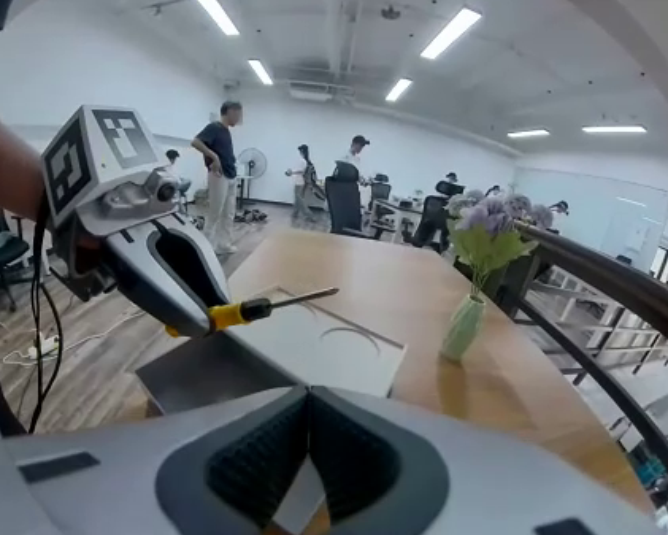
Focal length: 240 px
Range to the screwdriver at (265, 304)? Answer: From the viewpoint of this photo, the screwdriver at (265, 304) is 0.165 metres away.
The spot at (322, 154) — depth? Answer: The spot at (322, 154) sits 5.315 metres from the camera.
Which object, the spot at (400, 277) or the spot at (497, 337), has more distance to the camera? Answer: Given the spot at (400, 277) and the spot at (497, 337), the farther one from the lens is the spot at (400, 277).
